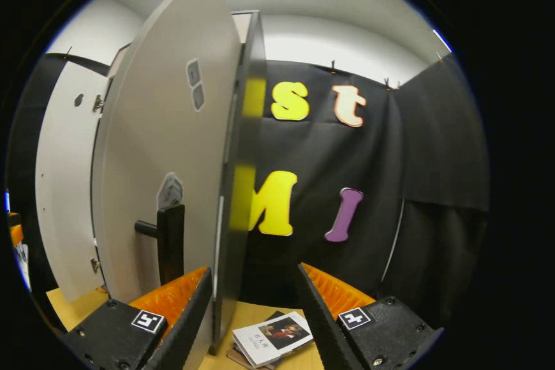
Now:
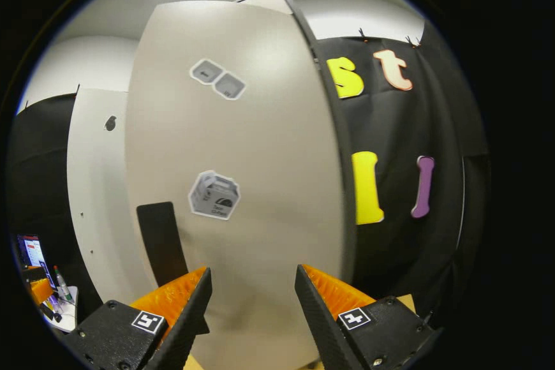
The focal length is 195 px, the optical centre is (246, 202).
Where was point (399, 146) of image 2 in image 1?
[324, 174]
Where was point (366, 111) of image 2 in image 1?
[301, 136]
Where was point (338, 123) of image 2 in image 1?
[232, 147]
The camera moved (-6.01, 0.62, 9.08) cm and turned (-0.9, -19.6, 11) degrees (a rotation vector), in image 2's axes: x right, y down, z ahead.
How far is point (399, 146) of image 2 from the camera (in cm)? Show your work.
Match in image 1: (324, 174)
Lens distortion: too large to triangulate
Estimated depth ≈ 52.6 cm
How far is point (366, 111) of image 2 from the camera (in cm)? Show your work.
Match in image 1: (301, 136)
Lens distortion: too large to triangulate
Estimated depth ≈ 56.5 cm
